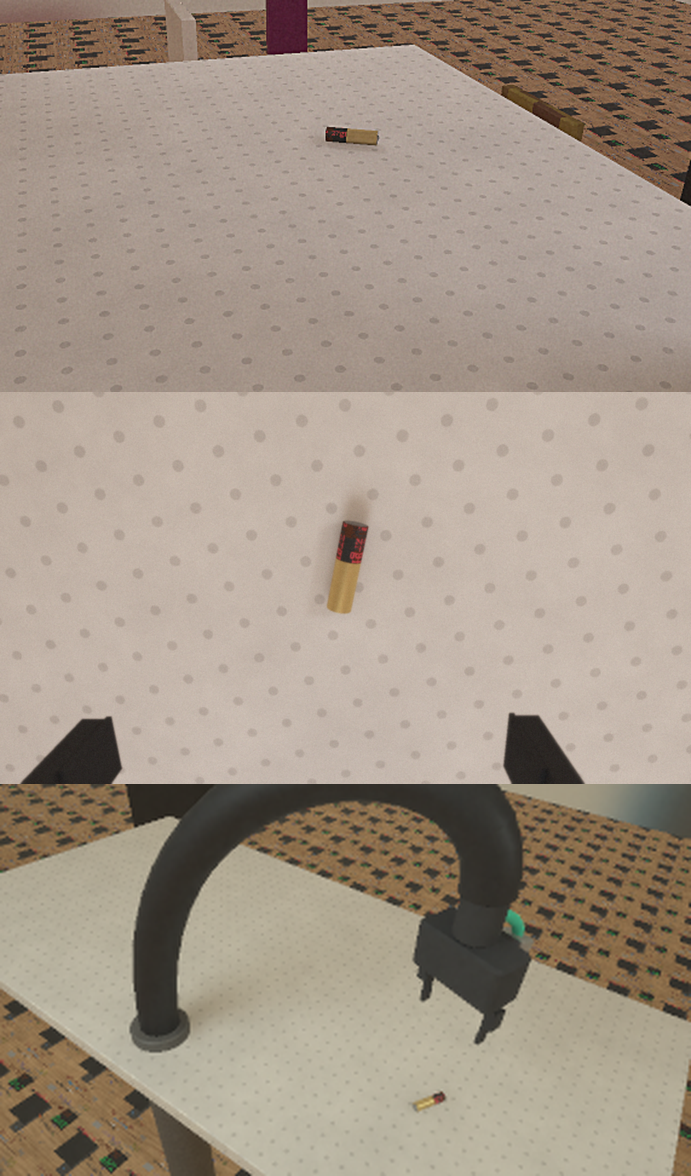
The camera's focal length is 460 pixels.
Input: Quick one: depth of the battery at (347,567)? Reply in plain English.
Output: 0.248 meters or so.
Input: What depth does the camera see the surface at (624,653) at? Reply in plain English.
Output: I'd estimate 0.273 meters.
Input: Depth reading at the surface at (329,596)? Reply in plain English.
Output: That's 0.257 meters.
